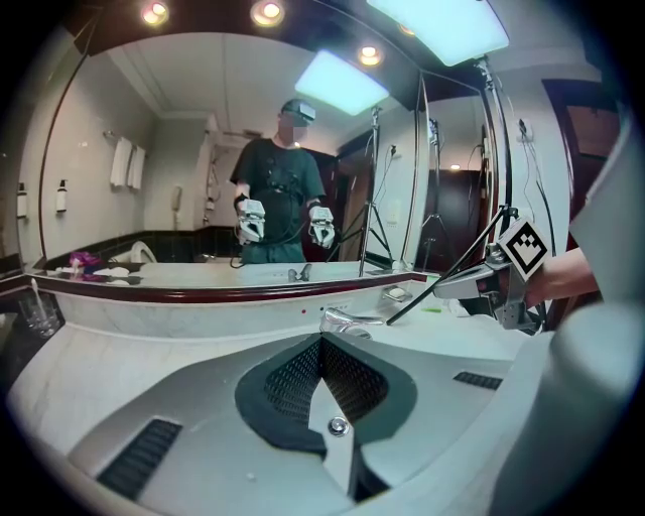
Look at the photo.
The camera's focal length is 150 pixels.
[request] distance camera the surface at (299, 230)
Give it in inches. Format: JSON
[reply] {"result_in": 37.3}
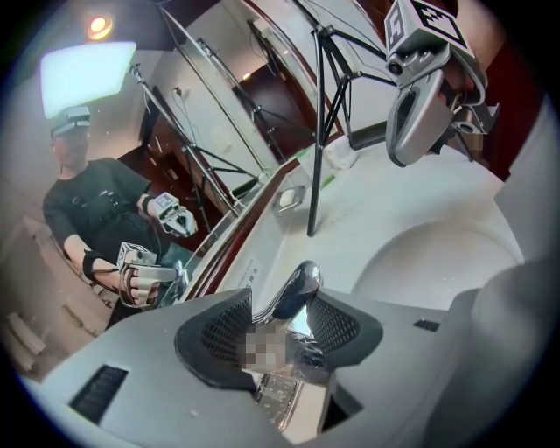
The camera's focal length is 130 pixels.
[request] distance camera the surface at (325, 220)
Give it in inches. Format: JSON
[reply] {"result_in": 12.8}
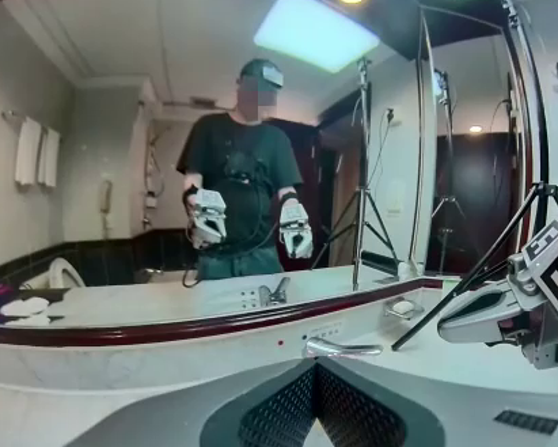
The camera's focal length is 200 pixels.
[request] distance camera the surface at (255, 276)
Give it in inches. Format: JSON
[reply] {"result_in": 38.2}
